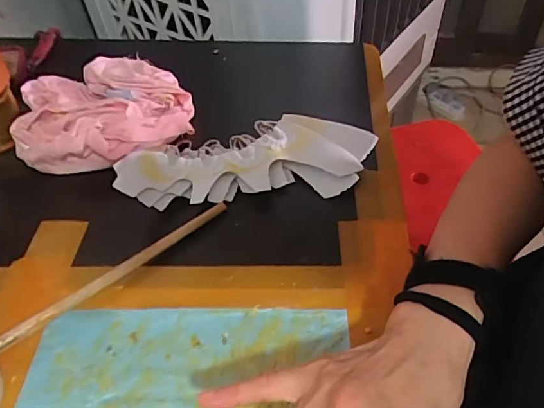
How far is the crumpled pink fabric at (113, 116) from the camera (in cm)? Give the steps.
Endpoints: (16, 154), (189, 92)
Physical size ≈ 19.2 cm
Size in the image = √((189 − 16)² + (154 − 92)²) = 184 px
Focal length ≈ 460 px
Depth = focal length × physical size / size in the image = 460 × 19.2 / 184 = 48.0 cm
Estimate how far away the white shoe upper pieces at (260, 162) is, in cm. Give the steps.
Endpoints: (114, 167), (375, 147)
Physical size ≈ 25.1 cm
Size in the image = √((375 − 114)² + (167 − 147)²) = 262 px
Depth = focal length × physical size / size in the image = 460 × 25.1 / 262 = 44.1 cm
